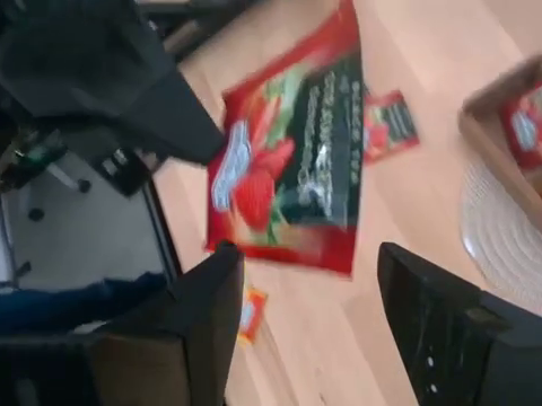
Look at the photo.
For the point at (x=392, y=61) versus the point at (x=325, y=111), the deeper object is the point at (x=392, y=61).
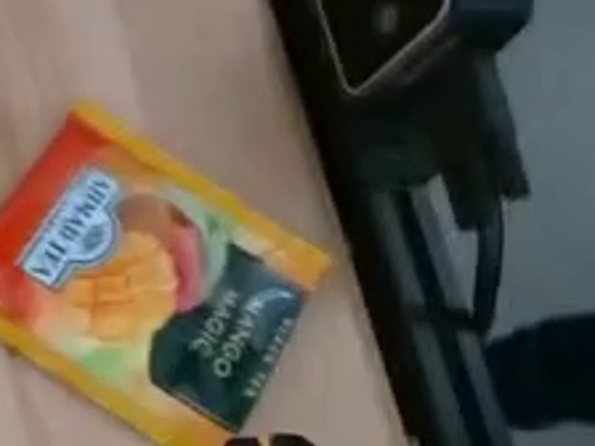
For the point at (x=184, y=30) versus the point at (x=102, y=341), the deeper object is the point at (x=184, y=30).
